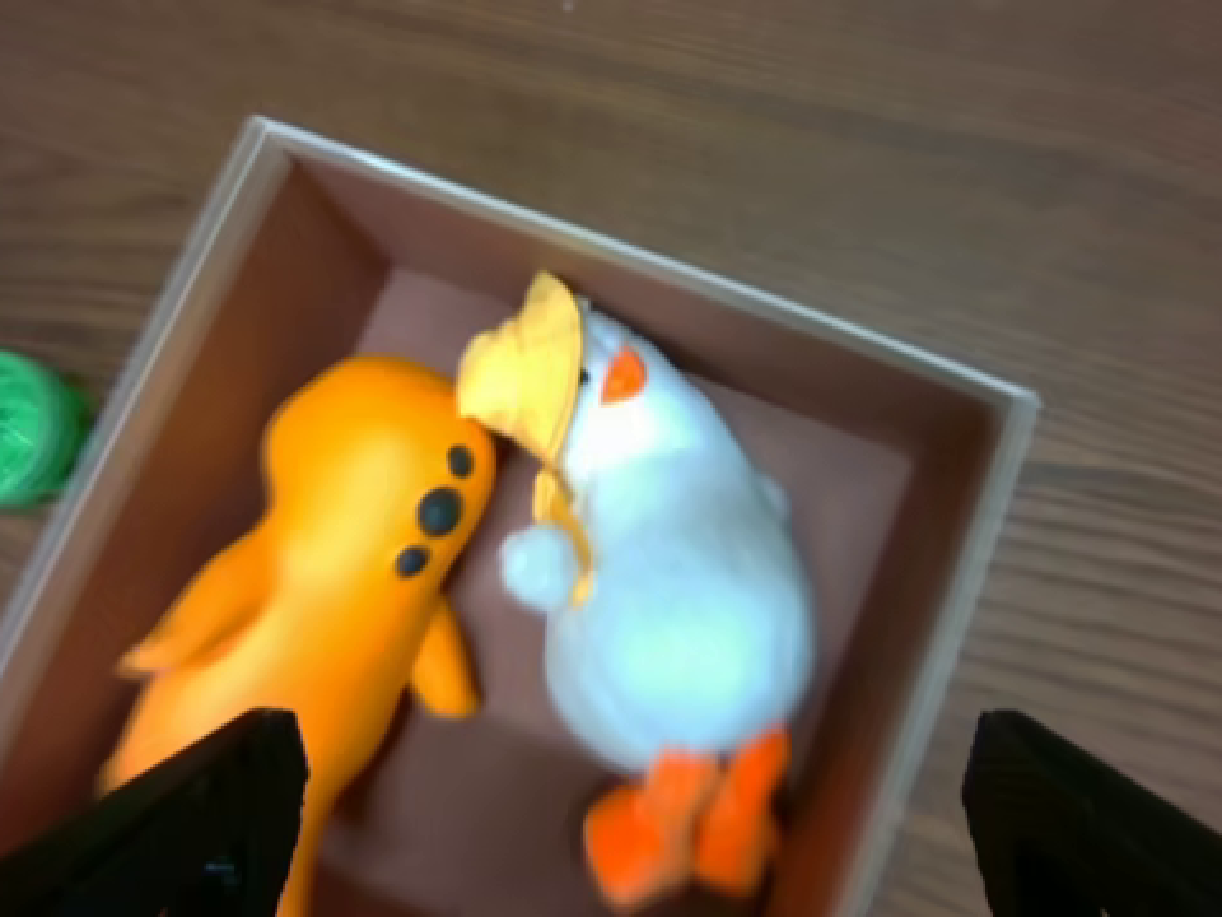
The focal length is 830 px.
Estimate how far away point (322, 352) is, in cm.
26.1
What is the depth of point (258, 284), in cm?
21.8
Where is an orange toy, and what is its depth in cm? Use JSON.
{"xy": [309, 625], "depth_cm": 21.4}
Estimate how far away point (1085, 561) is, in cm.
25.5
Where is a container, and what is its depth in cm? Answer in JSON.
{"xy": [355, 255], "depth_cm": 25.9}
